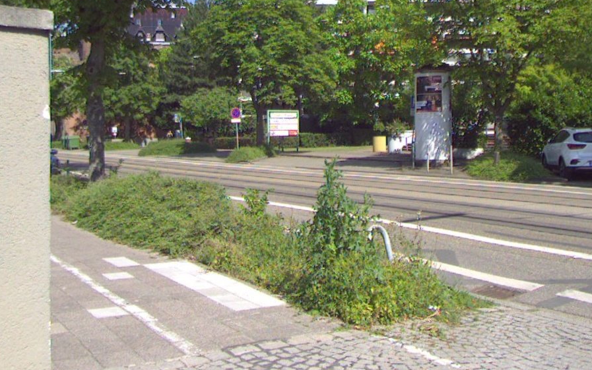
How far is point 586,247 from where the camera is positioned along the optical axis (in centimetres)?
877

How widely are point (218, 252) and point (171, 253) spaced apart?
810 mm

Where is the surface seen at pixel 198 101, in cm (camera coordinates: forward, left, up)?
(5676, 861, 711)

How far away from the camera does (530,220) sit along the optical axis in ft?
36.3

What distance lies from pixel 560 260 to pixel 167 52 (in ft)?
192

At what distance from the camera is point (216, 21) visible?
3762cm

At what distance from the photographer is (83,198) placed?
11.5 metres

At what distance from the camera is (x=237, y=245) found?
8.09 meters

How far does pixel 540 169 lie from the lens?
21038 millimetres

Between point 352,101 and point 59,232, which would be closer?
point 59,232

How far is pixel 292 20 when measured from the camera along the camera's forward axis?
37.8 meters

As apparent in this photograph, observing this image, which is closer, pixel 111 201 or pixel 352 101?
pixel 111 201

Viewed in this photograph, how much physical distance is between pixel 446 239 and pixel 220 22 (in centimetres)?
3046

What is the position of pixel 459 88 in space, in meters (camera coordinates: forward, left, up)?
(31.59, -7.90, 4.54)

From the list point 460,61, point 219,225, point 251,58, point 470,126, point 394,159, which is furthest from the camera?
point 251,58

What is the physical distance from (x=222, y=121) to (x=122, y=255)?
55.8 meters

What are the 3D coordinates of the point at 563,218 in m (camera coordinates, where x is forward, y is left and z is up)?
(11.13, -4.48, -0.53)

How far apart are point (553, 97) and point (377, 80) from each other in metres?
20.8

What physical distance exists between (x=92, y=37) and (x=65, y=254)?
751 centimetres

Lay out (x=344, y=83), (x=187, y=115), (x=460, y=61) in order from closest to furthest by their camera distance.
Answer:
(x=460, y=61) → (x=344, y=83) → (x=187, y=115)

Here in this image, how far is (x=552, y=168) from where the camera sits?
23452 millimetres

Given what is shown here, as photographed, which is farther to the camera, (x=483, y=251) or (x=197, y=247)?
(x=483, y=251)

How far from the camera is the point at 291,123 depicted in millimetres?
51391
